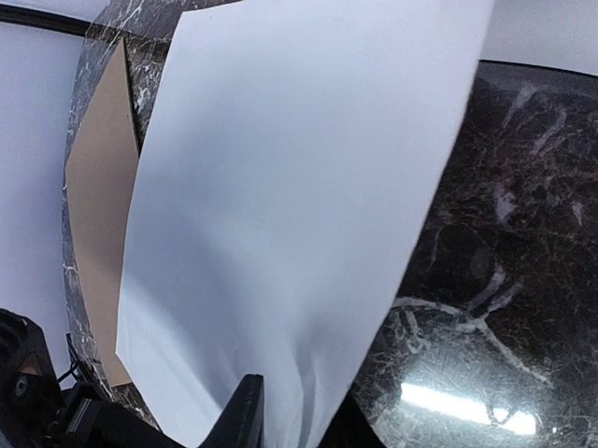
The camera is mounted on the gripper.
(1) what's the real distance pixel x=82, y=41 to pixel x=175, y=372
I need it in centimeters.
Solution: approximately 73.3 centimeters
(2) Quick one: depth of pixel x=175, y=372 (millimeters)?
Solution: approximately 248 millimeters
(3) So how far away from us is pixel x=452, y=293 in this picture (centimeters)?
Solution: approximately 11.8 centimeters
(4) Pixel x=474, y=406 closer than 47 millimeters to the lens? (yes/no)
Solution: no
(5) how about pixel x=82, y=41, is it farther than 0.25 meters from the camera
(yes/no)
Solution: yes
